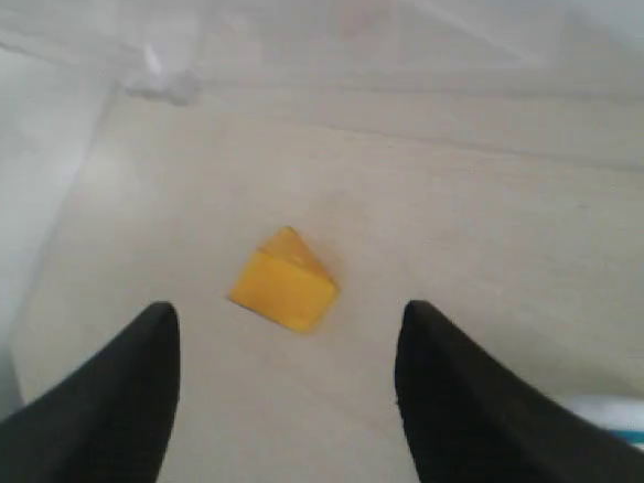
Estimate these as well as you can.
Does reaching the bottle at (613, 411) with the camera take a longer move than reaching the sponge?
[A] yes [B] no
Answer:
B
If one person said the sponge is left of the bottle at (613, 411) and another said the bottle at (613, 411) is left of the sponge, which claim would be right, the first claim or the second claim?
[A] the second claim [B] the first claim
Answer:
B
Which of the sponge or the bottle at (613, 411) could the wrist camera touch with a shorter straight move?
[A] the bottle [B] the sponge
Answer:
A
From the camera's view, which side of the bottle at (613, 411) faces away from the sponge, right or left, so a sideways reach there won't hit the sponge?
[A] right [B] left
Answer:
A
